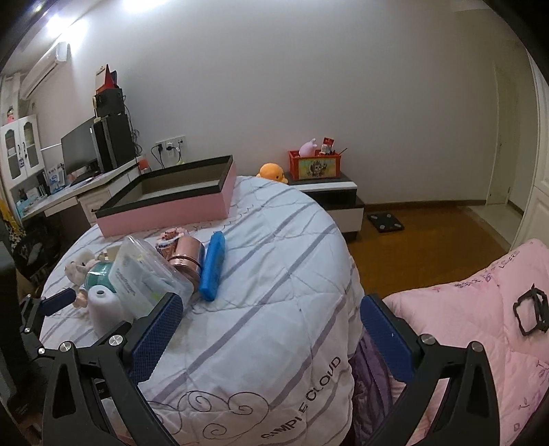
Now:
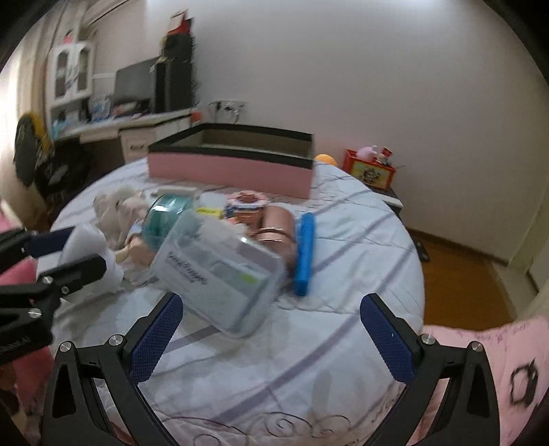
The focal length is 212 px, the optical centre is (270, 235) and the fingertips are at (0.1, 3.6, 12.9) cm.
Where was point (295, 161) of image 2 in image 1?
[204, 190]
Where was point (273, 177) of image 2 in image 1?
[195, 209]
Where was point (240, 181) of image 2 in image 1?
[170, 220]
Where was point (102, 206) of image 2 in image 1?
[73, 270]
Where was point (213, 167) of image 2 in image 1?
[147, 215]
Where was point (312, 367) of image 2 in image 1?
[217, 353]
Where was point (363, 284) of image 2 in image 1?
[267, 278]
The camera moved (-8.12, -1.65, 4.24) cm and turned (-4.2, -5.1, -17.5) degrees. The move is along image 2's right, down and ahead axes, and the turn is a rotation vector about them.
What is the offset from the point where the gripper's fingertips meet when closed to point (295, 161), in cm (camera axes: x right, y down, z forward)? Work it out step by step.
Match in image 1: (204, 190)
Lens distortion: too large to triangulate
Estimated depth ≈ 27.5 cm
Right of the camera ≈ 3.5 cm
Down from the camera ≈ -10.0 cm
From the fingertips = (right, down, depth) - fingertips = (3.5, -10.0, 27.5) - (0.1, 3.6, 12.9) = (3.4, -13.6, 14.6) cm
Would the fingertips close on that exact spot? no
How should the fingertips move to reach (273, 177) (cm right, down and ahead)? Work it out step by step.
Match in image 1: (195, 209)
Lens distortion: too large to triangulate
Estimated depth ≈ 29.2 cm
Right of the camera = (x - centre x) · depth / focal length = (273 - 270) · 29.2 / 212 = 0.4 cm
Down from the camera = (y - centre y) · depth / focal length = (177 - 235) · 29.2 / 212 = -8.0 cm
From the fingertips = (right, down, depth) - fingertips = (0.4, -8.0, 29.2) - (0.1, 3.6, 12.9) = (0.3, -11.6, 16.3) cm
Would the fingertips close on that exact spot? no
